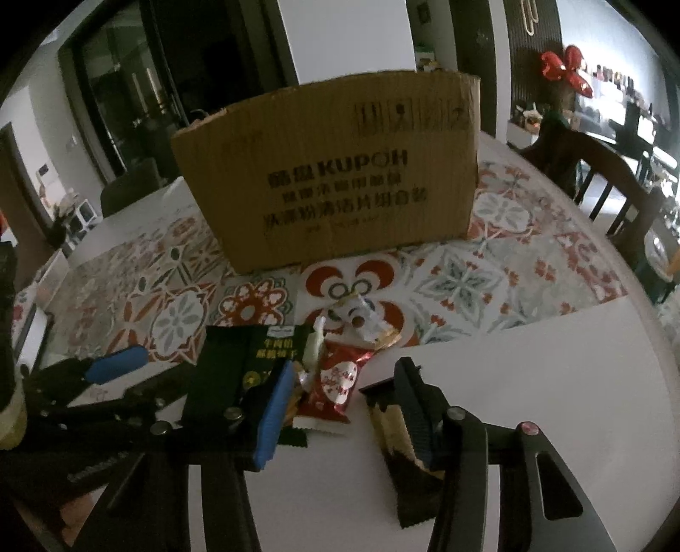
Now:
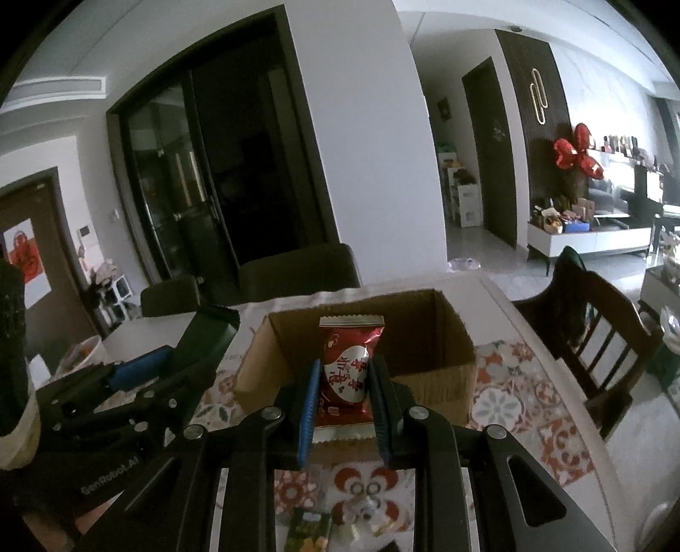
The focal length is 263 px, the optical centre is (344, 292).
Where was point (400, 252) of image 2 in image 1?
hidden
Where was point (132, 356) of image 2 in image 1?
[92, 252]
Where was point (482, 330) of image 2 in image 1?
hidden
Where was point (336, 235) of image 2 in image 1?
hidden
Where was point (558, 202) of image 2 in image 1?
[541, 108]
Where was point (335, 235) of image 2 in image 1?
hidden
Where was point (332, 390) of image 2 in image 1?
moved
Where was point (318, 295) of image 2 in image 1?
hidden
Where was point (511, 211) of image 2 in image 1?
[490, 109]
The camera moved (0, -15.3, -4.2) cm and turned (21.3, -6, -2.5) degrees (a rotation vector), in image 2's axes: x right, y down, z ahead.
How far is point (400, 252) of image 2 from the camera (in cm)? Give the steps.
Match in image 1: hidden, so can't triangulate
Estimated depth ≈ 145.6 cm
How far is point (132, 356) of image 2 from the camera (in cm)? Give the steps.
Match in image 1: (92, 252)
Lens distortion: too large to triangulate
Estimated depth ≈ 61.3 cm
